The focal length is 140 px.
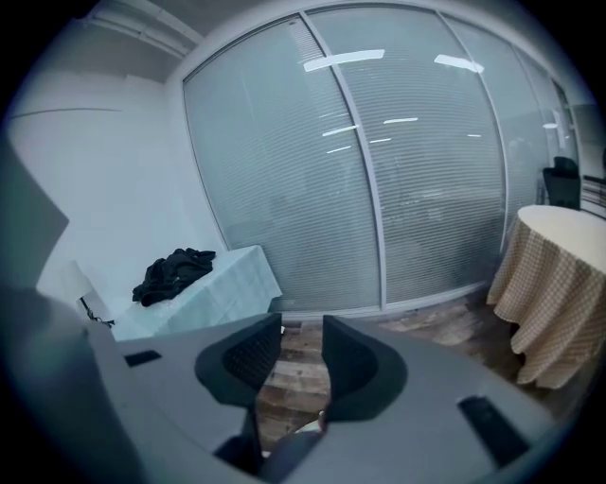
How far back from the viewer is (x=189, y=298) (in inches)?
17.61

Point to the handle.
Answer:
(285, 458)

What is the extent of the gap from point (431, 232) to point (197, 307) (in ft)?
4.108

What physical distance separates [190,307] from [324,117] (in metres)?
1.064

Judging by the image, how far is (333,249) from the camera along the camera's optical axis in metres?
0.880

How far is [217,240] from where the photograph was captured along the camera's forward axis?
3.297 feet

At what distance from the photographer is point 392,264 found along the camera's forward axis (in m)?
0.830

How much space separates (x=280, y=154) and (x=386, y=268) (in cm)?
95.5

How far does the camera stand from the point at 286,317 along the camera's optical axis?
3.956 ft

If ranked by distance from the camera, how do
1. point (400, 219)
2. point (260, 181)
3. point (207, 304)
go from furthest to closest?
point (260, 181) → point (400, 219) → point (207, 304)

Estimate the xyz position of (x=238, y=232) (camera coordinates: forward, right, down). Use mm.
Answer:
(978, -476, -79)

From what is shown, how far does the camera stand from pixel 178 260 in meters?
0.604

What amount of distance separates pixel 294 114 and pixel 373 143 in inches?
17.58

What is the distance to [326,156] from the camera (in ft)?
2.251

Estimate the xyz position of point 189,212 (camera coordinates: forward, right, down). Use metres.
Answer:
(0.937, -0.898, -0.243)

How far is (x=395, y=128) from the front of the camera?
0.544m

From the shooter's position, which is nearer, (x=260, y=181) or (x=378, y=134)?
(x=378, y=134)

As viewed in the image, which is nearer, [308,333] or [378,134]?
[378,134]
